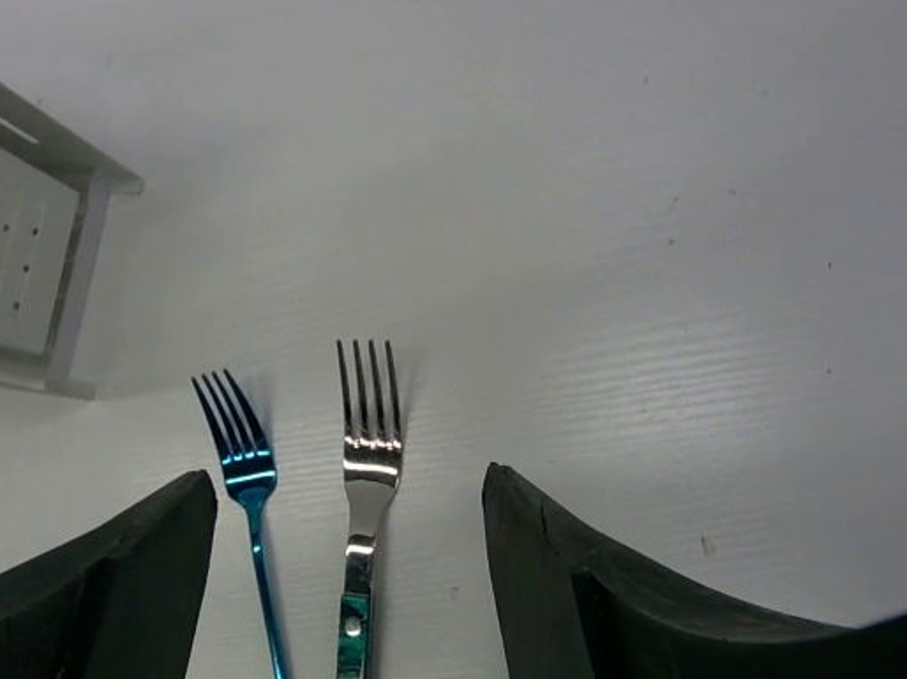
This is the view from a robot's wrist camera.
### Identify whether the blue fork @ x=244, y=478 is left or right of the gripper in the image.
Left

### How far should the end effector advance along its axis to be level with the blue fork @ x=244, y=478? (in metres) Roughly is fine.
0.08 m

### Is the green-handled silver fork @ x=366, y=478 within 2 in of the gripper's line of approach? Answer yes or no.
No

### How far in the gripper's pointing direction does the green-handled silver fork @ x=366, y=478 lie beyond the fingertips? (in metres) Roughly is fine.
0.07 m

